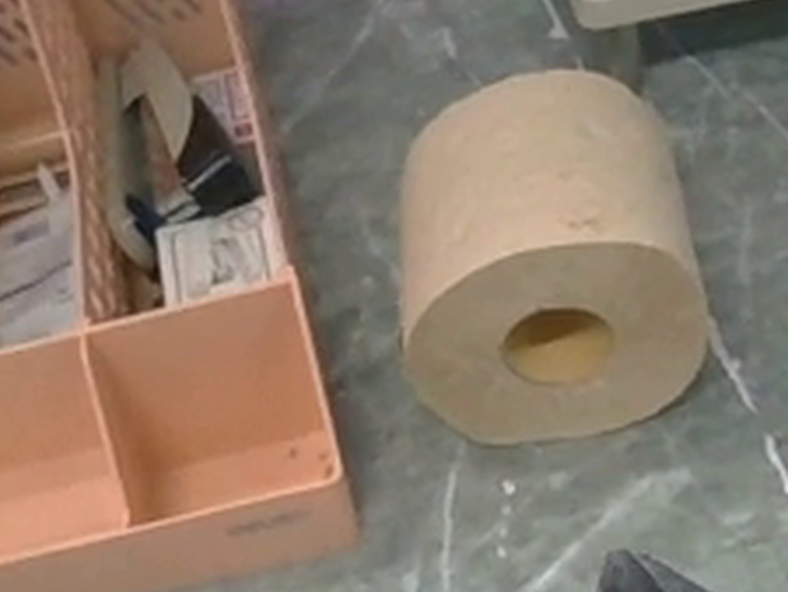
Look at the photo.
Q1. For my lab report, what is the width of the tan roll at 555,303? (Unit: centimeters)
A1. The tan roll at 555,303 has a width of 10.7 cm.

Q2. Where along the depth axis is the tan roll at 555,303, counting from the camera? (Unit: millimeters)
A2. Looking through the camera, the tan roll at 555,303 is about 495 mm away.

